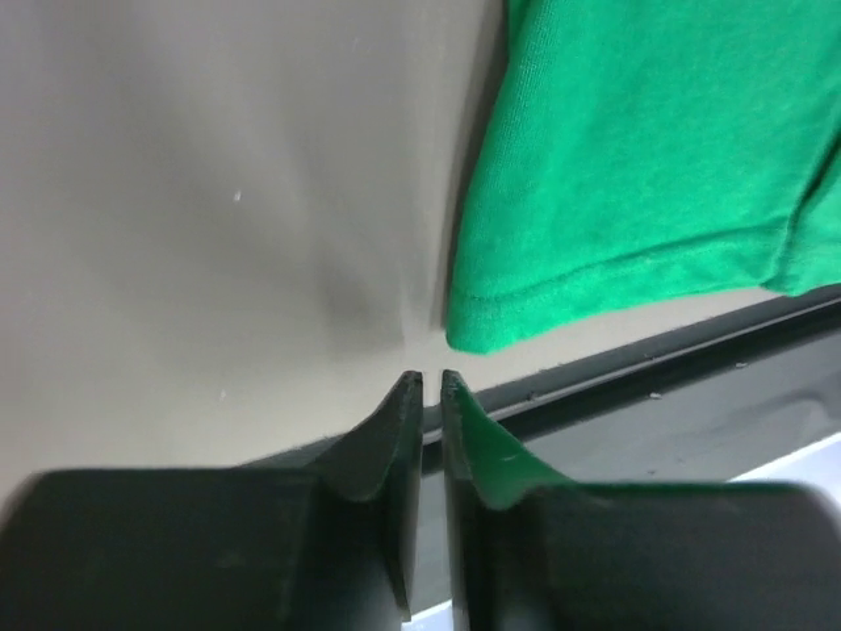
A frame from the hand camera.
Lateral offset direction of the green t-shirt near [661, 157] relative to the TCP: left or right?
right
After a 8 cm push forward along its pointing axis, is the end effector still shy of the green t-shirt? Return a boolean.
false
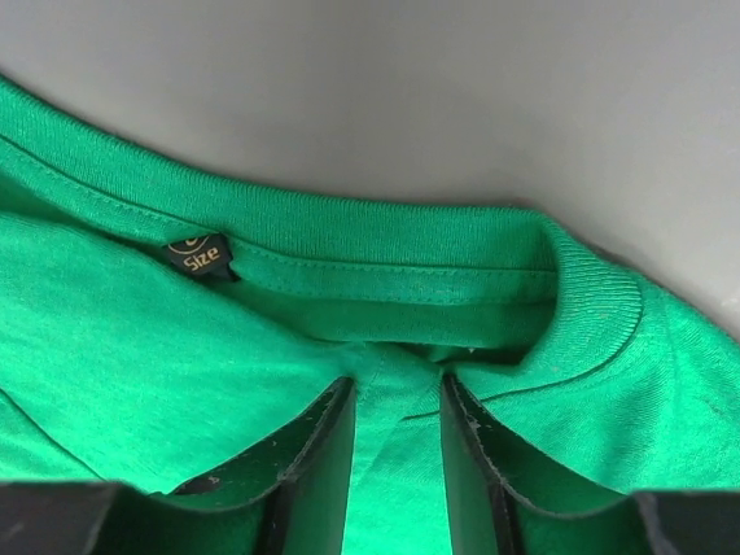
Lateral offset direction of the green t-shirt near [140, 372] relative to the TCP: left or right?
left
